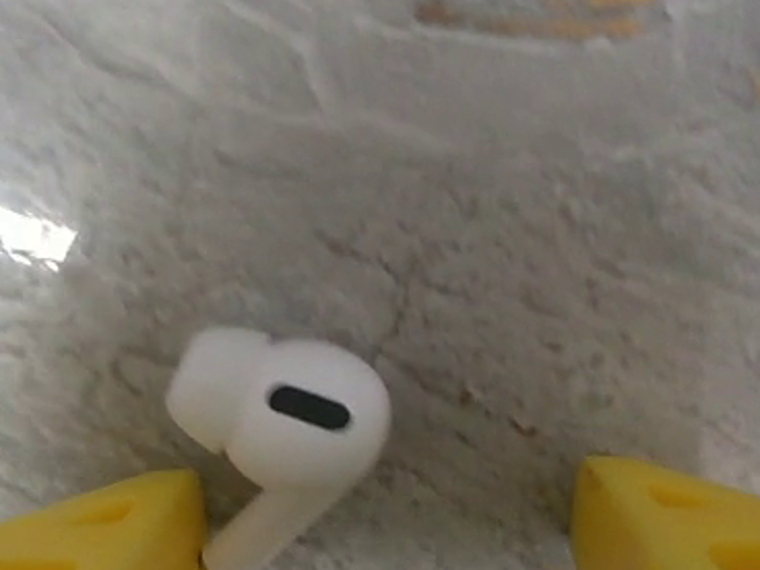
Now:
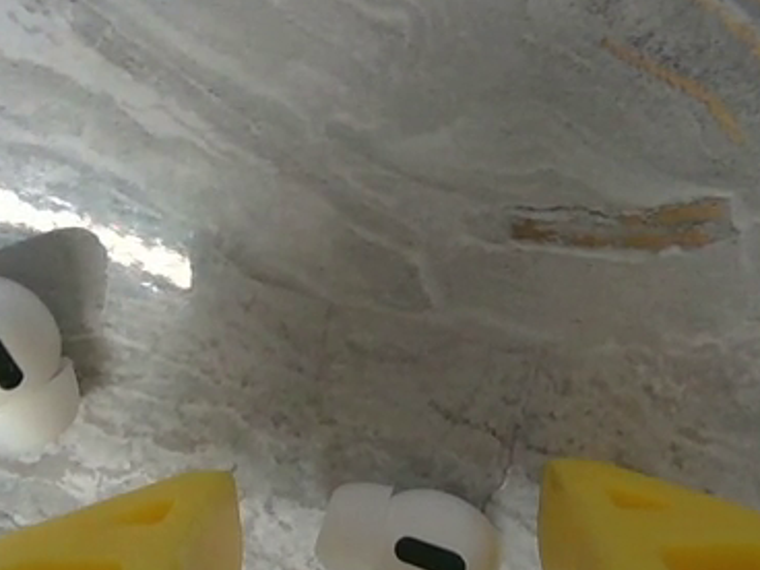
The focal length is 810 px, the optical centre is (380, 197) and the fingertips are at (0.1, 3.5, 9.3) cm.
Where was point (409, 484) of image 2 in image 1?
[286, 334]
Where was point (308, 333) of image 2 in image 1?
[168, 141]
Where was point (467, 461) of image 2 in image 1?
[355, 303]
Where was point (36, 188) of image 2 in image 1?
out of view
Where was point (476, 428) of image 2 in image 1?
[366, 262]
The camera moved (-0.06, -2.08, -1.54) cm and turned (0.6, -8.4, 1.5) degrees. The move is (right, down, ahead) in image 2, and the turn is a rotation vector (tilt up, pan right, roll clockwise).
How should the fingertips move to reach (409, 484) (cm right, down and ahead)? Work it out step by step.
In image 1: (286, 334)
Lens distortion: small
With the camera's turn undone = (286, 334) rotated by (-0.6, 8.4, -1.5) degrees = (409, 343)
Disparity in y = 343 - 484 = -141 px
Pixels from centre = 343 - 197 = 146 px
Depth = (focal length * move down - pixels from centre * move ahead) / disparity = (810 * (-2.08) - 146 * (-1.54)) / (-141) = (-1684.8 - (-224.84)) / (-141) = -1459.96 / (-141) = 10.4 cm
Right of the camera = (x - centre x) * depth / focal length = (409 - 380) * 10.4 / 810 = 0.4 cm
Down from the camera = (y - centre y) * depth / focal length = (484 - 197) * 10.4 / 810 = 3.7 cm
From the fingertips = (right, down, depth) - fingertips = (0.4, 3.7, 10.4) - (0.1, 3.5, 9.3) = (0.3, 0.2, 1.1) cm
Is that point where the fingertips would close? maybe
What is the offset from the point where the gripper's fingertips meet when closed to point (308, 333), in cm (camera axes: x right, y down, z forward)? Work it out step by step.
In image 1: (168, 141)
Lens distortion: small
With the camera's turn undone = (168, 141) rotated by (-0.6, 8.4, -1.5) degrees = (290, 155)
Disparity in y = 155 - 333 = -178 px
Pixels from centre = 155 - 197 = -42 px
Depth = (focal length * move down - pixels from centre * move ahead) / disparity = (810 * (-2.08) - (-42) * (-1.54)) / (-178) = (-1684.8 - 64.68) / (-178) = -1749.48 / (-178) = 9.8 cm
Right of the camera = (x - centre x) * depth / focal length = (308 - 380) * 9.8 / 810 = -0.9 cm
Down from the camera = (y - centre y) * depth / focal length = (333 - 197) * 9.8 / 810 = 1.6 cm
From the fingertips = (right, down, depth) - fingertips = (-0.9, 1.6, 9.8) - (0.1, 3.5, 9.3) = (-1.0, -1.9, 0.5) cm
Is that point where the fingertips would close? maybe
